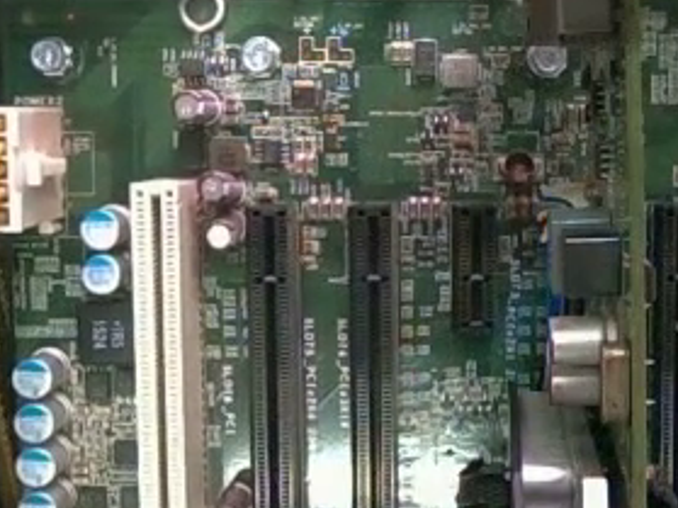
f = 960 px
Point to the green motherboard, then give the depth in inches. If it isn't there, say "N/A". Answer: (x=411, y=93), 7.7 in
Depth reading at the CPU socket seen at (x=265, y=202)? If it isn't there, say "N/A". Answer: N/A
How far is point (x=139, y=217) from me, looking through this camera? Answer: 7.5 in
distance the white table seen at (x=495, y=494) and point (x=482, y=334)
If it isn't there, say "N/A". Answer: N/A
